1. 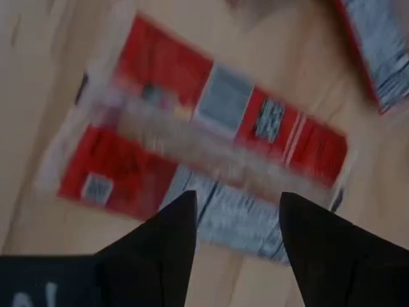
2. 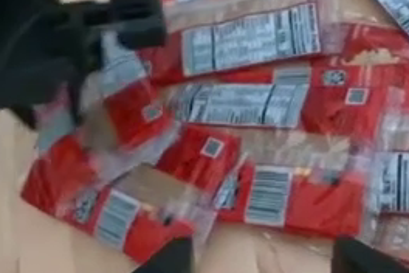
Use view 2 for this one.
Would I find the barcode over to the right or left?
Right.
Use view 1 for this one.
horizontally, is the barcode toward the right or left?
Left.
